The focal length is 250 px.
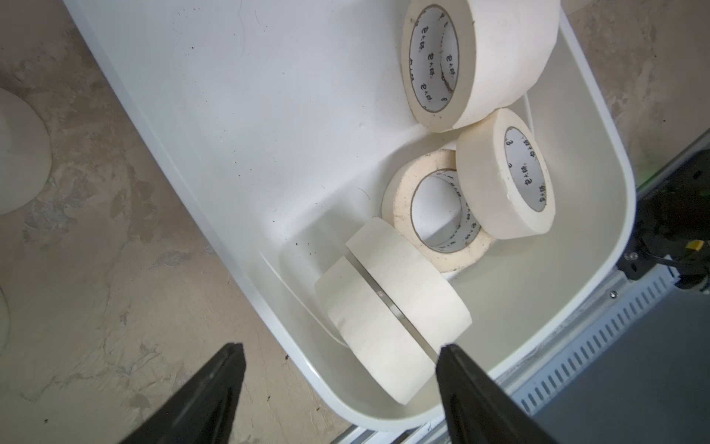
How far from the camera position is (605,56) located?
1.040 ft

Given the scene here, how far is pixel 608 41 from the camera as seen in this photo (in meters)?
0.32

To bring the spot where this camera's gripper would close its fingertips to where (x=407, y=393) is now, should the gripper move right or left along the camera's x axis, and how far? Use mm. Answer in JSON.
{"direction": "right", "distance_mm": 42}

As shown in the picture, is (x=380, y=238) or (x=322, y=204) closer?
(x=380, y=238)

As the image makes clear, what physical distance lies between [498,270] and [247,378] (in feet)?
0.96

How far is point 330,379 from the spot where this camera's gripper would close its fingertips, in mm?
108

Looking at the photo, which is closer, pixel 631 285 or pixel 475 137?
pixel 475 137

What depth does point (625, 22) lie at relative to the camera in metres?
0.32

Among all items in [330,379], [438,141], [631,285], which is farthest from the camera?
[631,285]

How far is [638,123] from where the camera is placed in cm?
32.4

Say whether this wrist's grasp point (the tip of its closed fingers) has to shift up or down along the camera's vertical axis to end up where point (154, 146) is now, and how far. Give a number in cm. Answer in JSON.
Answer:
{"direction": "up", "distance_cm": 9.4}

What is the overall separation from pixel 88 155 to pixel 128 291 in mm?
130

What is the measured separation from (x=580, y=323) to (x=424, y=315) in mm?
294

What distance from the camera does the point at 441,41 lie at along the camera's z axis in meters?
0.25

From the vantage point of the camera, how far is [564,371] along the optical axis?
12.32 inches

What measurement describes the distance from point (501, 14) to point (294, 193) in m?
0.21

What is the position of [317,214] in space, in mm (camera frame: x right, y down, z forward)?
(-30, -2, 265)

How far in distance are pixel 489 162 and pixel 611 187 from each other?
0.12 metres

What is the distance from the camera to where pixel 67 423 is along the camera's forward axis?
0.789 feet

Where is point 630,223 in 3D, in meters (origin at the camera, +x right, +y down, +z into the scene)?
(0.248, 0.006, 0.216)

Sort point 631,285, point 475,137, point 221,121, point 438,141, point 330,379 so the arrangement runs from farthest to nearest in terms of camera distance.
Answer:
point 631,285
point 438,141
point 221,121
point 475,137
point 330,379

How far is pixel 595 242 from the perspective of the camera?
228 mm

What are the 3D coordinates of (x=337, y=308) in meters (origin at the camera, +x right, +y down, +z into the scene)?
(-0.006, 0.063, 0.181)

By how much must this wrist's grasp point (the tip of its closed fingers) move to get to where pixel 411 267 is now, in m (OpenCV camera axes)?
(0.045, -0.017, 0.078)

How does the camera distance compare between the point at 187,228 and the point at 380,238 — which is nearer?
the point at 380,238

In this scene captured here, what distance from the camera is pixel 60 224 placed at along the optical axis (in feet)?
0.78

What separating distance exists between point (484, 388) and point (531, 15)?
0.722 ft
